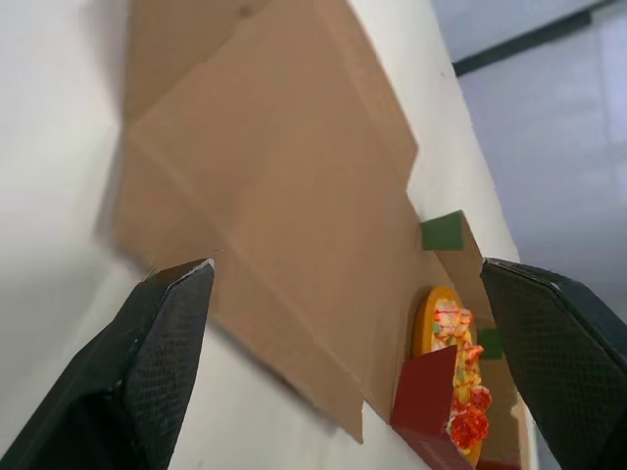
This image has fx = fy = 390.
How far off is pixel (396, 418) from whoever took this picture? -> 277mm.
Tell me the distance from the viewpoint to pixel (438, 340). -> 336mm.
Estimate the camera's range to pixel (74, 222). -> 115mm.
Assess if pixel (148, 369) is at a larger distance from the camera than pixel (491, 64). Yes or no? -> No.
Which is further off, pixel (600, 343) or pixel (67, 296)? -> Pixel (67, 296).
